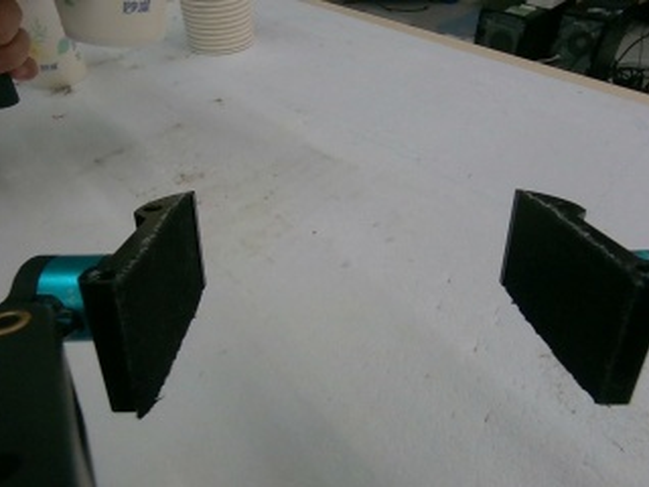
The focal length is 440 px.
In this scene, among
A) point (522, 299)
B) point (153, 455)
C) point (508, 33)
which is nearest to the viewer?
point (522, 299)

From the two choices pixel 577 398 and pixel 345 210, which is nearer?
pixel 577 398

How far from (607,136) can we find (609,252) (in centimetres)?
32.2

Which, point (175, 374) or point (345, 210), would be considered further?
point (345, 210)

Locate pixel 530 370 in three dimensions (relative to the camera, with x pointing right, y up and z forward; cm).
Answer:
(9.2, -5.7, 19.9)

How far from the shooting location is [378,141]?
336 mm

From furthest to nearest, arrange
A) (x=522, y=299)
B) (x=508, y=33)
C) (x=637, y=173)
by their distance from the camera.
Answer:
(x=508, y=33), (x=637, y=173), (x=522, y=299)

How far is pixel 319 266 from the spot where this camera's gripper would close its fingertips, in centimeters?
13.3

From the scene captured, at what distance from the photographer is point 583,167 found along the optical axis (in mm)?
310

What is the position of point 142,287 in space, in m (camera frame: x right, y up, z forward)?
(-0.033, -0.008, 0.080)

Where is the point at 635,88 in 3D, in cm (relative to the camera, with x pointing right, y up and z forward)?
(117.1, 58.4, 166.2)

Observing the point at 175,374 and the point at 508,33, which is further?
the point at 508,33

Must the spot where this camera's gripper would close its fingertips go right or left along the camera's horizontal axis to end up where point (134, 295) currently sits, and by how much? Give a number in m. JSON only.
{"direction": "left", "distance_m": 0.040}

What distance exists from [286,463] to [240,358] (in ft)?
0.172

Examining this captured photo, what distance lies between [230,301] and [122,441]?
0.079 m

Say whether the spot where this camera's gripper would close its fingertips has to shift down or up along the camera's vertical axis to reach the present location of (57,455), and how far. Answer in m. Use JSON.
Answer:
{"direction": "down", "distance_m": 0.016}

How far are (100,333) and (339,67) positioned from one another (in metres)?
0.411

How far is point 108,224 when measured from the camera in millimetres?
272

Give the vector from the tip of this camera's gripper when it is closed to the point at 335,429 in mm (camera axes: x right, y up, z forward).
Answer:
(-3, -70, 68)

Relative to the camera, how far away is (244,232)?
0.265 meters

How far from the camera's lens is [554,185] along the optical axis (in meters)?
0.295

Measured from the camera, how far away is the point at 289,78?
0.419m

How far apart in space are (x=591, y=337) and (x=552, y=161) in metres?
0.273

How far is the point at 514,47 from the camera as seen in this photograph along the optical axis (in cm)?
142.7

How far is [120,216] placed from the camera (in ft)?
0.910

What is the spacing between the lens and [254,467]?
0.170 meters

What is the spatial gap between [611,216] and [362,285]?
0.546 feet
